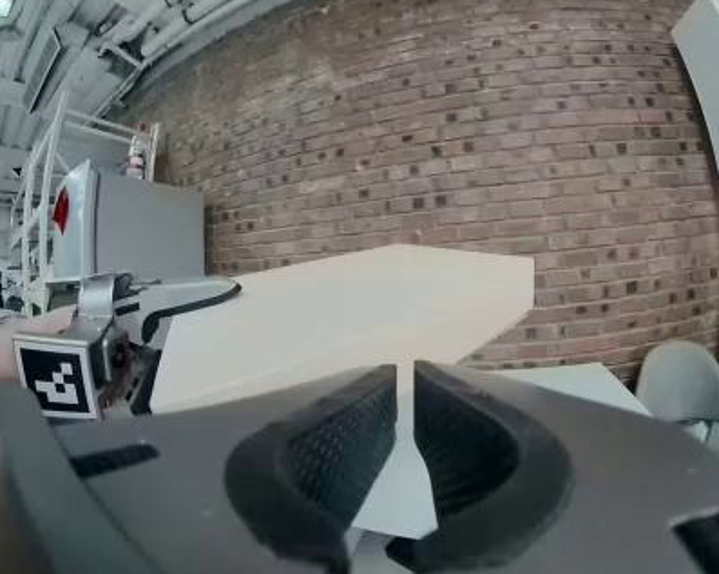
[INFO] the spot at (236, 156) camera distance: 1.219 metres.
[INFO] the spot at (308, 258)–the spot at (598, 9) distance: 1.606 metres.
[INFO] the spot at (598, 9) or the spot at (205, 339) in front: The spot at (205, 339).
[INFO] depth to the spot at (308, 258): 1.115 metres.
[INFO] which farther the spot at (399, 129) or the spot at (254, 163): The spot at (254, 163).
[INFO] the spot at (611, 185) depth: 0.637 metres.
